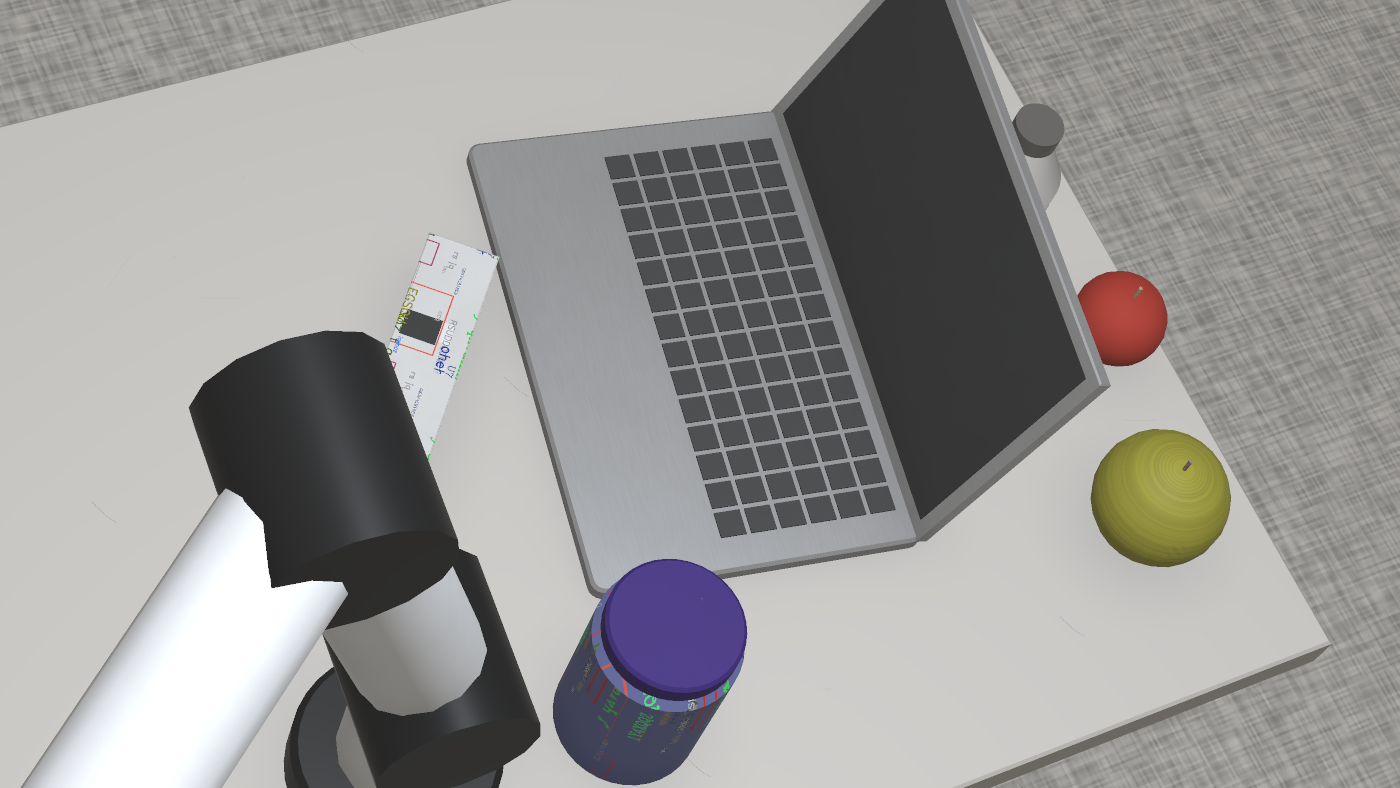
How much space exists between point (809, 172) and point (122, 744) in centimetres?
78.3

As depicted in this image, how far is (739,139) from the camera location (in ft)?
6.11

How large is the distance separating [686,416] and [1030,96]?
146.3cm

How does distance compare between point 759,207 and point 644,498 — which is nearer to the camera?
point 644,498

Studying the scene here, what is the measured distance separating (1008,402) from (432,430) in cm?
32.7

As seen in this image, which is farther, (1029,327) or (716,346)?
(716,346)

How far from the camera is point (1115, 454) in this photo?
1.76 meters

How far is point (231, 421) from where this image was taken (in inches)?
48.18

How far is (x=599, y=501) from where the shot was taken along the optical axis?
1717 millimetres

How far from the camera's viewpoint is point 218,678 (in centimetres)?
119.0

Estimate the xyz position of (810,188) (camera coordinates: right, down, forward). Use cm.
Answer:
(6.9, -12.8, 184.5)

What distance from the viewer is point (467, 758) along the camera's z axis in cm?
149.4

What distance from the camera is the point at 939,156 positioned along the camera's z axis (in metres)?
1.74

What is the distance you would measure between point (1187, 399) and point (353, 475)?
796mm

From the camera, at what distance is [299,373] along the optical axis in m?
1.22

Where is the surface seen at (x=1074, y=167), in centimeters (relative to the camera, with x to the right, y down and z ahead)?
(39.1, -23.7, 310.6)
